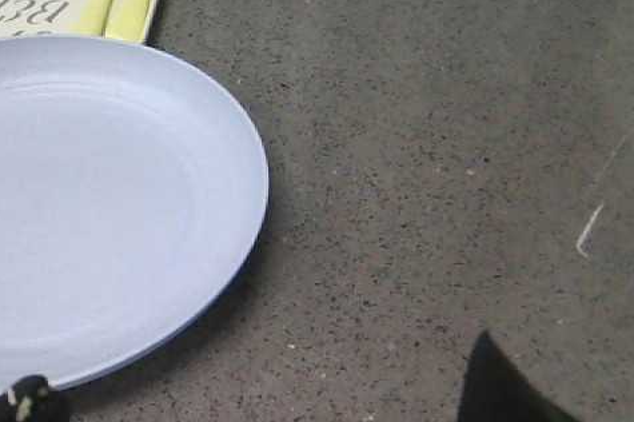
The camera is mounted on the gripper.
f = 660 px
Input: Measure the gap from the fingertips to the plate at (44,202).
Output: 9.6in.
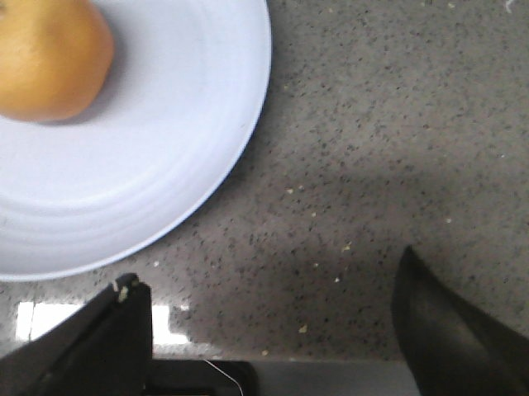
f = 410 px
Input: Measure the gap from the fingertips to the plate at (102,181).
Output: 5.7in.
